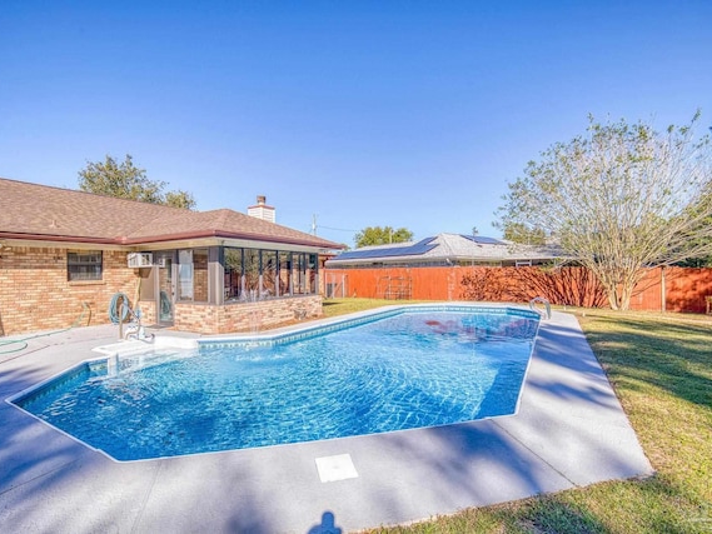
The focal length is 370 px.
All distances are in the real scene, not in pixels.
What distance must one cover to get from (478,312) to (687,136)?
998 centimetres

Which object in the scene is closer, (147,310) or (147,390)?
(147,390)

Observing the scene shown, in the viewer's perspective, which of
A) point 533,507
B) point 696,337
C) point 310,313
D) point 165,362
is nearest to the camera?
point 533,507

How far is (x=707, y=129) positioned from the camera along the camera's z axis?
14.4 m

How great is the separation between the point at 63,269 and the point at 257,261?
18.1 ft

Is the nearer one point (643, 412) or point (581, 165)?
point (643, 412)

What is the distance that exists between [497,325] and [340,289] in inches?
491

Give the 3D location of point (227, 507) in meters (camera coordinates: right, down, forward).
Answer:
(-0.96, 1.79, 2.70)

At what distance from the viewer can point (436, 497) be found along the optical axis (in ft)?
9.33

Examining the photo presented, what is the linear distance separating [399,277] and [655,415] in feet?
58.8

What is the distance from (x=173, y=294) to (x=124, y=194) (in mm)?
24851

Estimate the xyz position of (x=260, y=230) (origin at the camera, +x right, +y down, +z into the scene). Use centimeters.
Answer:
(-301, -114, 1145)

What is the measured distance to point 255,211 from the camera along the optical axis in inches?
595

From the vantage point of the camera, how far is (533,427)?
13.6 ft

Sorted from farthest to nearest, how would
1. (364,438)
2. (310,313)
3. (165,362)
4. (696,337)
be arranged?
(310,313), (696,337), (165,362), (364,438)

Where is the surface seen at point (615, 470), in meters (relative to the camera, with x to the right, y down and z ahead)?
(2.21, 1.75, 3.25)

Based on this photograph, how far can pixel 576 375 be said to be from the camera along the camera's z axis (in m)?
6.17

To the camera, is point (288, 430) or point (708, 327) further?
point (708, 327)

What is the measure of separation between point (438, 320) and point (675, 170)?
34.2 feet

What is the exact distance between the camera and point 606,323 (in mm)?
12224

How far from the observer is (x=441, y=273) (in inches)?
832

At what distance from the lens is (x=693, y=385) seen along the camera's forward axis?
5.68 m

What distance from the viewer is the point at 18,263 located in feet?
31.2
